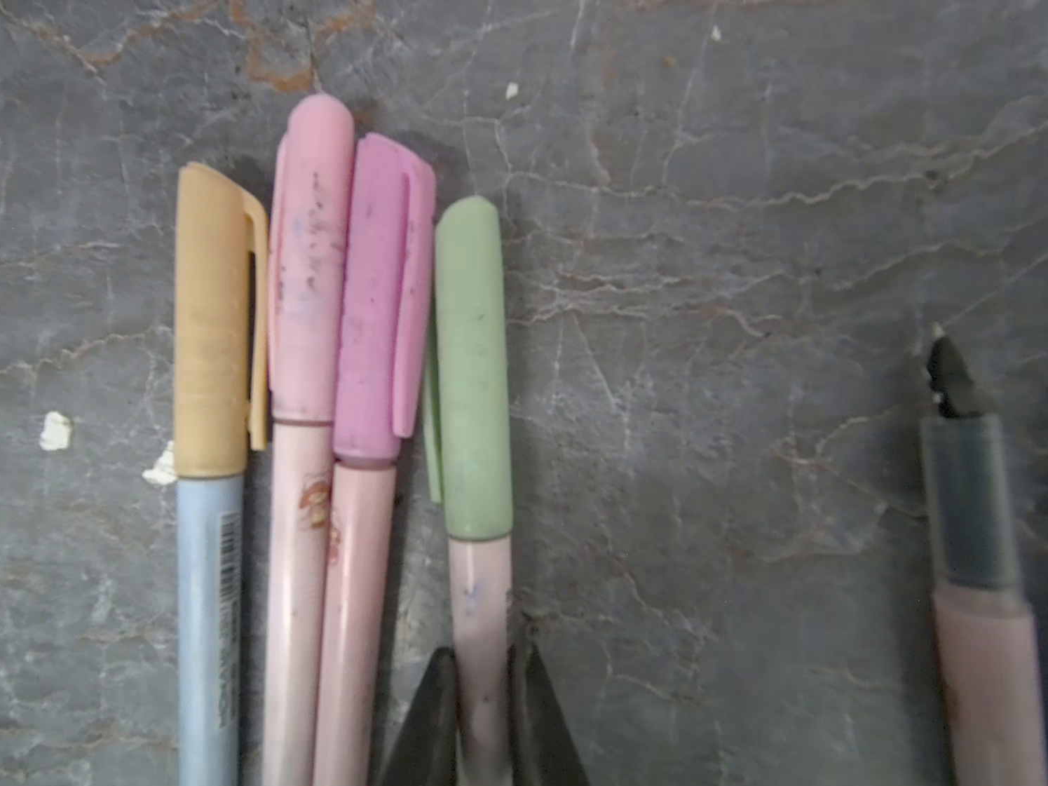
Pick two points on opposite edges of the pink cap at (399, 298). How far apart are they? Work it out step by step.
True span ≈ 1.6 cm
Edge pixels: (344, 294), (430, 301)
Span in pixels = √((430 - 344)² + (301 - 294)²) = 86 px
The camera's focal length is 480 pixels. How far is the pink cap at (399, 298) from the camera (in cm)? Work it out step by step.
Depth = focal length × true span / span in pixels = 480 × 1.6 / 86 = 8.9 cm
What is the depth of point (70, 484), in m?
0.11
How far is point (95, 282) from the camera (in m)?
0.11
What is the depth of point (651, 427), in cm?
9.2
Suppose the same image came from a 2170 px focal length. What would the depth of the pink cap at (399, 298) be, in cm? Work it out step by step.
Depth = focal length × true span / span in pixels = 2170 × 1.6 / 86 = 40.4 cm
